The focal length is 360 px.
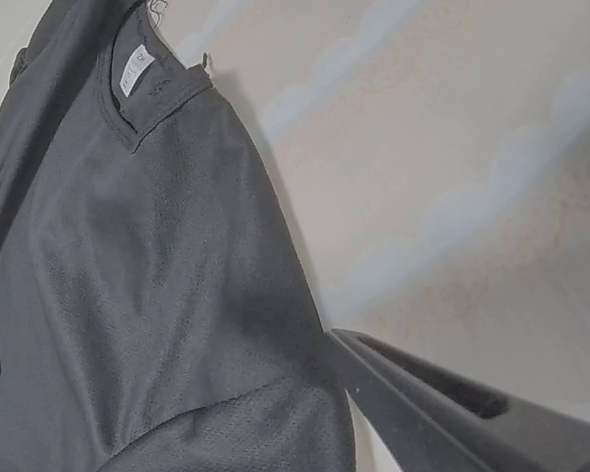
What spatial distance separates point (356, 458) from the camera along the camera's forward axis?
0.392ft

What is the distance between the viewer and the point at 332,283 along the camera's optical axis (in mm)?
132

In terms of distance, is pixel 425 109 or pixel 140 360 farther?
pixel 140 360

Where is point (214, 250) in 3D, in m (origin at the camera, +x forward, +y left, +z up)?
(0.149, 0.033, -0.007)

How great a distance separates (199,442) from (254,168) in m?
0.111

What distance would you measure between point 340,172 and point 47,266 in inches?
7.34

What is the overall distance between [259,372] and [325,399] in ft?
0.083

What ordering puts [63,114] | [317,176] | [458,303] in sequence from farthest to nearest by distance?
1. [63,114]
2. [317,176]
3. [458,303]

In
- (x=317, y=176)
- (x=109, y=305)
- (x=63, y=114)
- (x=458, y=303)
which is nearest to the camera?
(x=458, y=303)

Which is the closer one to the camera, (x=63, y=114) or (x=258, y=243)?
(x=258, y=243)

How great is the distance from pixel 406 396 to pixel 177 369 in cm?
10.3

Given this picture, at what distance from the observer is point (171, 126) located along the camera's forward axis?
0.484ft

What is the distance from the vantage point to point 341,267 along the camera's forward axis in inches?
5.18

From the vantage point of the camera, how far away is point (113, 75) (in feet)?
0.661

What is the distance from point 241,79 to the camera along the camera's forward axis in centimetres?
15.8

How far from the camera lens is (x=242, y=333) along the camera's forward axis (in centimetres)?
13.8

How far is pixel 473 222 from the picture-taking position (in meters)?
0.116

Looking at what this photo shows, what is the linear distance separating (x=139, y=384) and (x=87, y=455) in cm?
5.8

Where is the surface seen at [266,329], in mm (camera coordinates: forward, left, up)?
(135, 9, -34)

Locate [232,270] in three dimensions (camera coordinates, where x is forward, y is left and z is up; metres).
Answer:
(0.144, 0.024, -0.014)

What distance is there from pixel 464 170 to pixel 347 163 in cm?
4.0

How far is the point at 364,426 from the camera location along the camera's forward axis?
0.121 metres

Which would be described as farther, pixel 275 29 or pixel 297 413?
pixel 275 29
